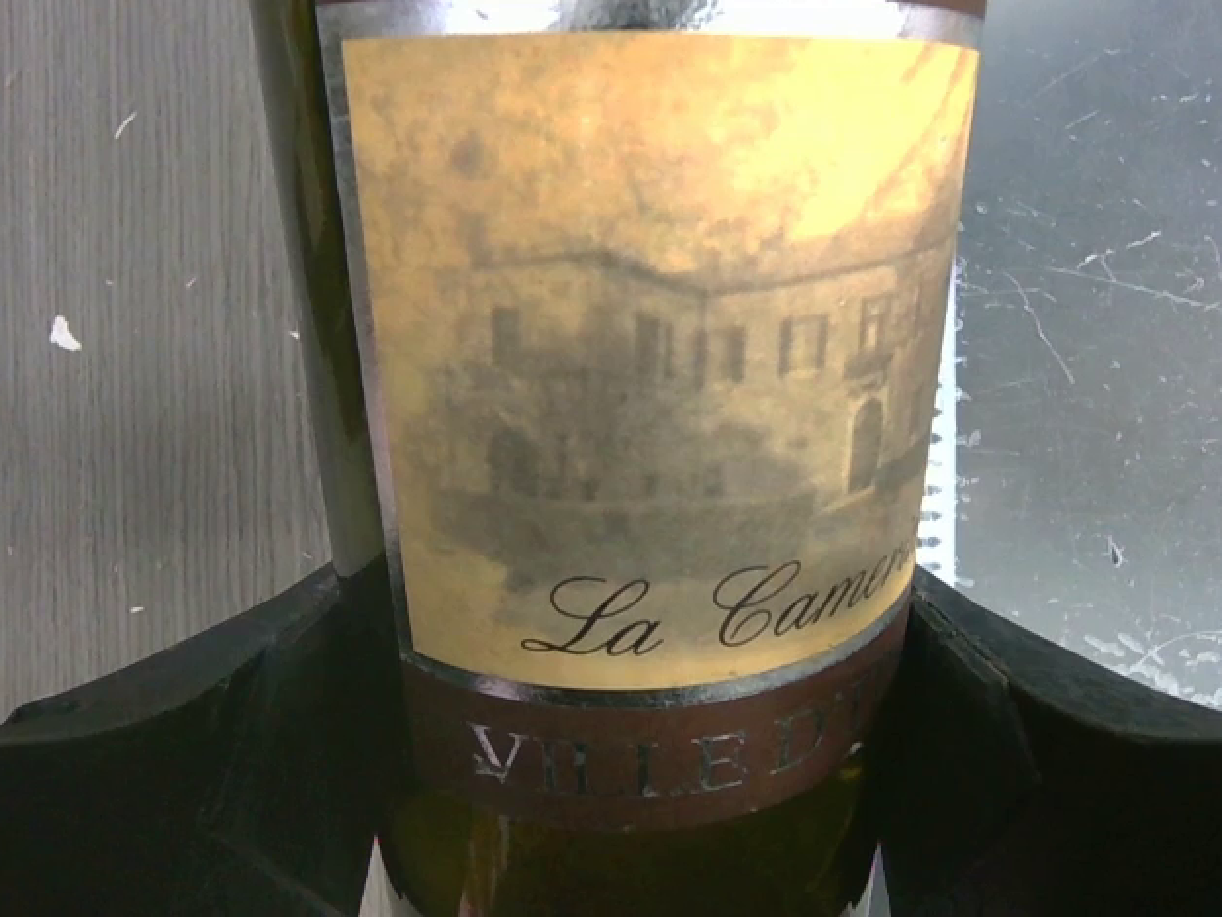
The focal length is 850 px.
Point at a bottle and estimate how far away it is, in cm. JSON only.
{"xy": [619, 181], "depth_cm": 6.1}
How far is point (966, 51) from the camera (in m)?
0.07
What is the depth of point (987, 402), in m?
0.37
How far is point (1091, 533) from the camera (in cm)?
39.0
